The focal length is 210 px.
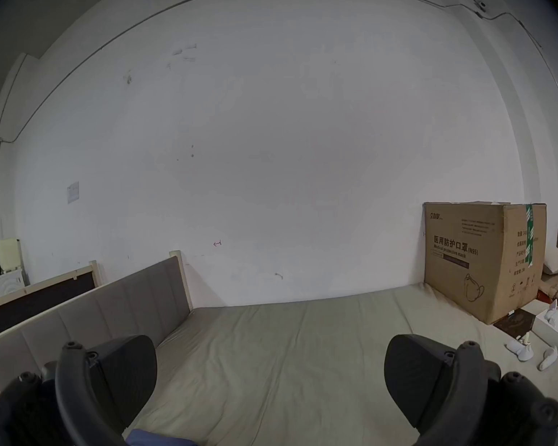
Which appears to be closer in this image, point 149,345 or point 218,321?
point 149,345

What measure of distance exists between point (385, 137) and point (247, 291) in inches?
48.64

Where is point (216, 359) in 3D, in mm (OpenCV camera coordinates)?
(-237, 520, 646)

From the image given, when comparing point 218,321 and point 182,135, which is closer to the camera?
point 218,321

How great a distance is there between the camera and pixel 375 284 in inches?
44.01

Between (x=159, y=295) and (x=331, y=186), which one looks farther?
(x=331, y=186)

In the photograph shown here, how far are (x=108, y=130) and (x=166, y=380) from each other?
1746 mm

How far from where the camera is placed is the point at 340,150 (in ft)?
3.57

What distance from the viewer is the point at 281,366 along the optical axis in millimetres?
594

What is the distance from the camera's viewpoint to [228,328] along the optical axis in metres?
0.90

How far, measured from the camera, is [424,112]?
3.366 ft

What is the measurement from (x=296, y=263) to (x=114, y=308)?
3.041 feet

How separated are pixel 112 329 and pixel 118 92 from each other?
5.801 feet

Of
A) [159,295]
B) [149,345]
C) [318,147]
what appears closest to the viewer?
[149,345]

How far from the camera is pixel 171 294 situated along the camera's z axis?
3.183 feet

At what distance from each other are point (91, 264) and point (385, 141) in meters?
2.24

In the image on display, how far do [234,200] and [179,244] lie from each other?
1.478 feet

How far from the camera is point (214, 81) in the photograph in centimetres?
109.8

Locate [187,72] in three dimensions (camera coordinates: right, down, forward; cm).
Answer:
(-61.4, -106.8, 110.3)

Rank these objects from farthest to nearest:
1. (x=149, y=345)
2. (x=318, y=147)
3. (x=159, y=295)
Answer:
(x=318, y=147)
(x=159, y=295)
(x=149, y=345)

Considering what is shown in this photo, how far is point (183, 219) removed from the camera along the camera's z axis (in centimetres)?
116.1

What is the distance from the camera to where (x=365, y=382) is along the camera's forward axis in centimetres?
45.1

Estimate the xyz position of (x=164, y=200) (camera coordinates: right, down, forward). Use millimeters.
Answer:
(-714, -153, 1160)
